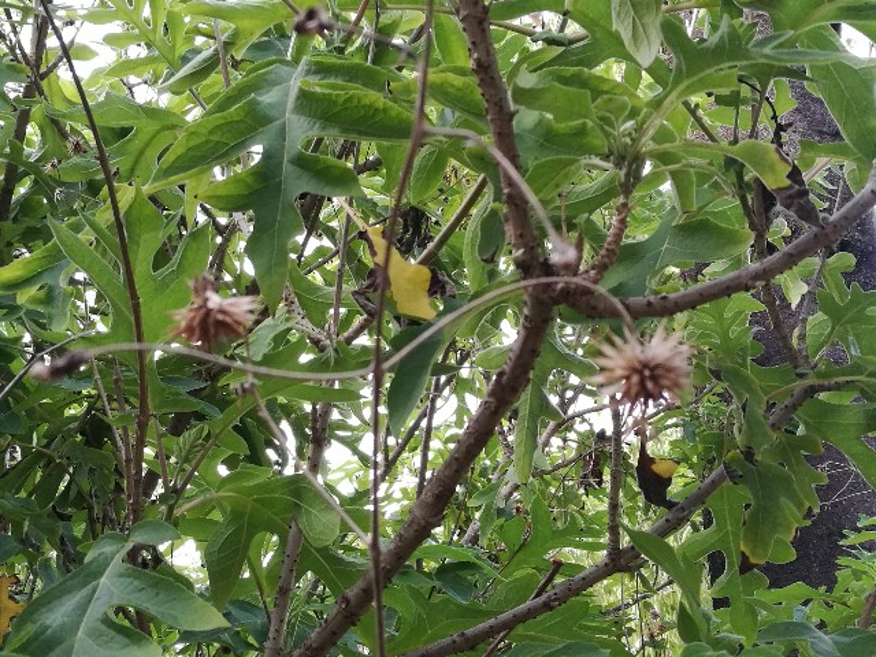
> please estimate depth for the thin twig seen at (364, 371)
0.415 metres
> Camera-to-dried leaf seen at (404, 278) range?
0.532 metres
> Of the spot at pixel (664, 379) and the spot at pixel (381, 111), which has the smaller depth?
the spot at pixel (664, 379)
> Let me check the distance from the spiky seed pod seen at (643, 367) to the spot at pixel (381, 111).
0.176 metres
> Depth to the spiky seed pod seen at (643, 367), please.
0.399 metres
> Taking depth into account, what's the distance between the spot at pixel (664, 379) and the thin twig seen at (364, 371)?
0.088 metres
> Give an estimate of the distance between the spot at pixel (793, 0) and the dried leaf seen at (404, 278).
0.200 metres
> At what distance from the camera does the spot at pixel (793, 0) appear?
0.571 metres
